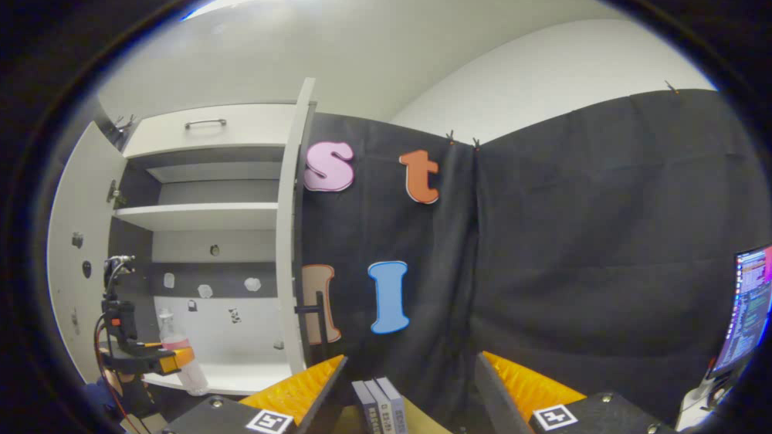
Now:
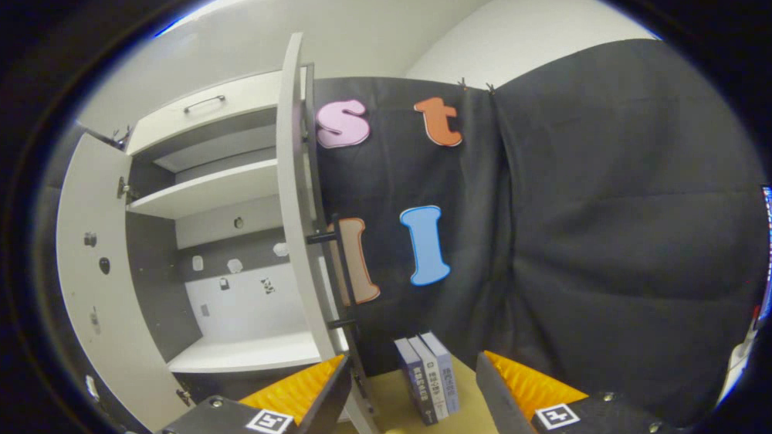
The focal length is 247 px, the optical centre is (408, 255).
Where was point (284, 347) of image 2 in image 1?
[245, 375]
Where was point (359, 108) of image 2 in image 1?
[347, 153]
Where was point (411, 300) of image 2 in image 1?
[369, 346]
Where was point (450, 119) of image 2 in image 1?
[431, 175]
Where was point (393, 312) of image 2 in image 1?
[350, 356]
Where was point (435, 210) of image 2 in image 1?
[401, 265]
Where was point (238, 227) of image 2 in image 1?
[214, 254]
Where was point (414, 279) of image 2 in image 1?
[375, 328]
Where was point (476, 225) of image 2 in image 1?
[439, 282]
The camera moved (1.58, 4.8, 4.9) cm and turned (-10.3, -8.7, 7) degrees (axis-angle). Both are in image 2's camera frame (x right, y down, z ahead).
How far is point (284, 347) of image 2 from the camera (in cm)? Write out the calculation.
In image 1: (245, 375)
Lens distortion: too large to triangulate
Depth ≈ 51.2 cm
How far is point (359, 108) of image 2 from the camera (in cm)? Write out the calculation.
In image 1: (347, 153)
Lens distortion: too large to triangulate
Depth ≈ 80.0 cm
